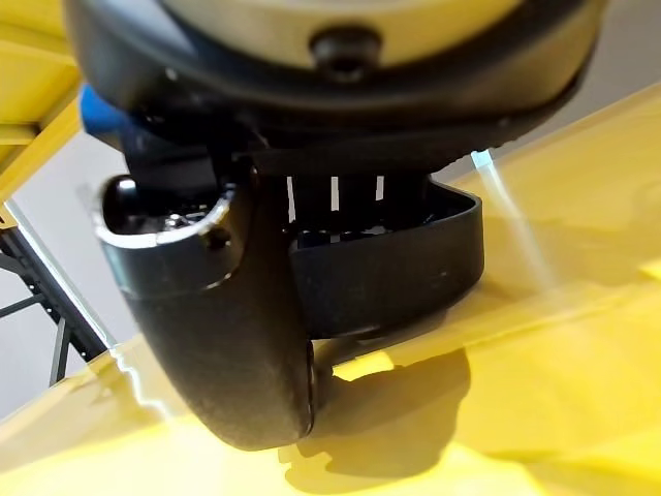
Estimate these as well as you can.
So how far away from us is the spot at pixel x=426, y=115 in this picture, in millimetres? 52
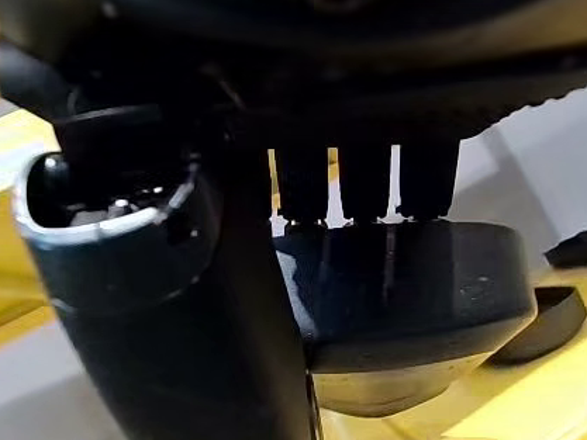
So how far away from us is the spot at pixel x=171, y=422 in this picture, in millimetres? 60
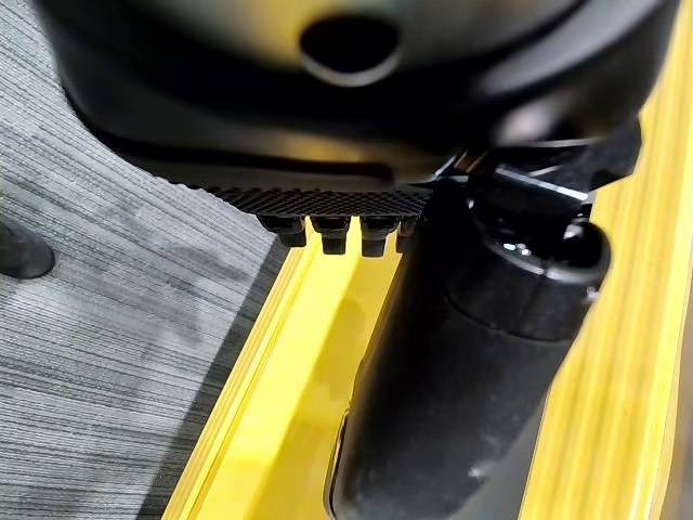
So how far away from us is the spot at pixel x=534, y=355 in this picture, in millimetres? 62
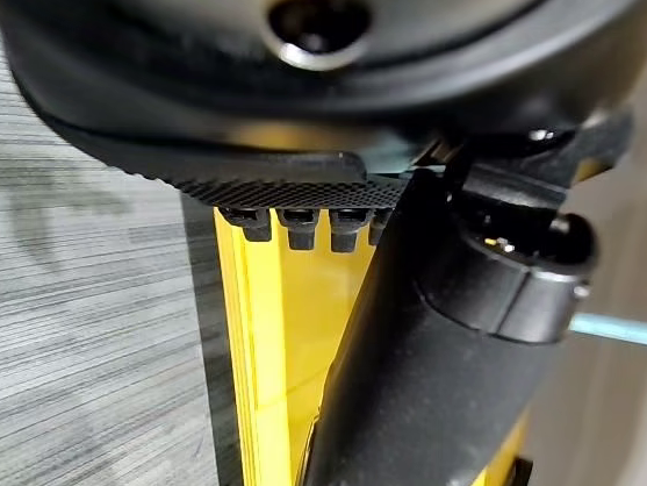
So how far away from us is the spot at pixel x=65, y=455 in this picture, in millimetres? 567
